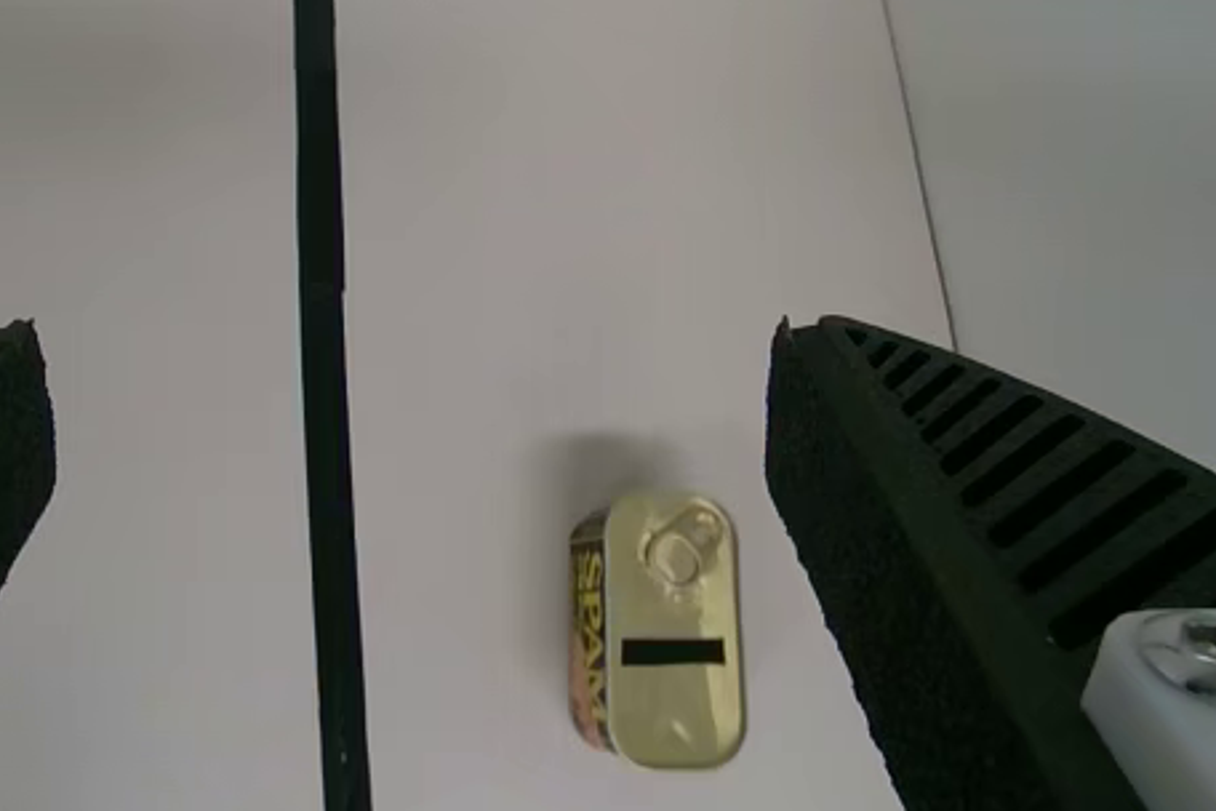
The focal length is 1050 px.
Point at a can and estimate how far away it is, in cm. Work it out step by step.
Pixel: (657, 641)
Edge pixels: (658, 492), (658, 766)
Size in the image = 766 - 492 = 274 px
Real size: about 9.9 cm
Distance from the camera = focal length * real size / size in the image = 1050 * 9.9 / 274 = 37.9 cm
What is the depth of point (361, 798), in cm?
39.6
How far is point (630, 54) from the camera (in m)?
0.523
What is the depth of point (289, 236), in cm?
45.3
